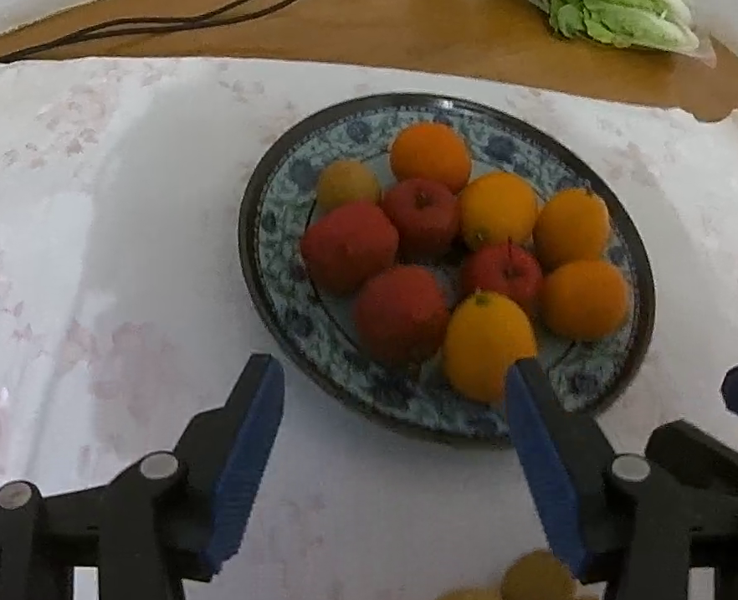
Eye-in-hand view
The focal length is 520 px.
**Question:** From the camera's point of view, which is nearer: point [171, 150] or point [532, 576]?
**Answer:** point [532, 576]

**Question:** I want to know how far point [578, 557] is from the camera. Give it in mm.
**Answer:** 68

**Question:** Depth ordering question: point [696, 335] in front of point [31, 433] relative to the camera?
**Answer:** nope

**Question:** Tell me the distance from the viewpoint to point [489, 503]. Give it in mm.
**Answer:** 162

**Question:** Depth to point [20, 402], please. Give it in mm.
**Answer:** 149

**Question:** What's the 3D distance point [20, 402] to point [489, 503] (mm)?
**Answer:** 165

